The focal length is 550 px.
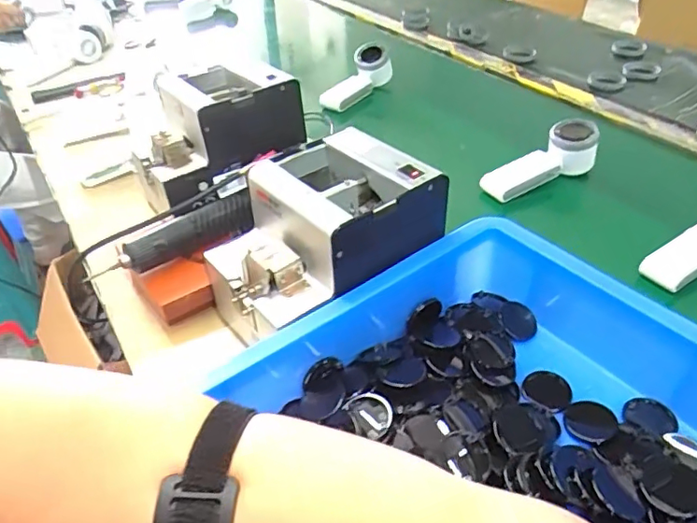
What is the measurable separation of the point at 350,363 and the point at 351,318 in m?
0.042

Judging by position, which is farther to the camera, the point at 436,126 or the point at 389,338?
the point at 436,126

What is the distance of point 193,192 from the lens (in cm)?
62.7

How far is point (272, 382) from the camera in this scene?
1.364ft

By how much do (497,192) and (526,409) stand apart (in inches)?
12.57

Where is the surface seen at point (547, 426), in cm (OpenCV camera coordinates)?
(15.2, 12.6, 42.1)

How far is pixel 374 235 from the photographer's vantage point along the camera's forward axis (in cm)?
43.9

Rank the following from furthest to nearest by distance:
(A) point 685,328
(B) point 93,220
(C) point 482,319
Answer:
1. (B) point 93,220
2. (C) point 482,319
3. (A) point 685,328

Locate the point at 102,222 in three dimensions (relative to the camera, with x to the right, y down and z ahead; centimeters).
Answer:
(-30.0, -4.7, 66.9)

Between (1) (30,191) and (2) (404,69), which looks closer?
(2) (404,69)

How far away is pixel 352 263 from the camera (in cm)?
44.4

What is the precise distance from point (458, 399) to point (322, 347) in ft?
0.366

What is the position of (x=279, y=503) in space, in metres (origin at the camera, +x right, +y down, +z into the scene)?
(-0.031, 0.110, 0.248)

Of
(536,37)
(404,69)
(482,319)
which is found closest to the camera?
(482,319)

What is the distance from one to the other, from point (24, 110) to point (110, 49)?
26.9 cm

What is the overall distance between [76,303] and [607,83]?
1.088 metres

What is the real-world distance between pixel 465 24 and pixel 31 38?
87.9cm

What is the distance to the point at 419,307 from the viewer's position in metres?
0.477

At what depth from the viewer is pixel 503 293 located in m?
0.517

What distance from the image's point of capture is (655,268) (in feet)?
1.863

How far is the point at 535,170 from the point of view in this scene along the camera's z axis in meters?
0.698

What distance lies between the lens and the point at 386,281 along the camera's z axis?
44.9 centimetres

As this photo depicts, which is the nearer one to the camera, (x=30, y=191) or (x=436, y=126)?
(x=436, y=126)
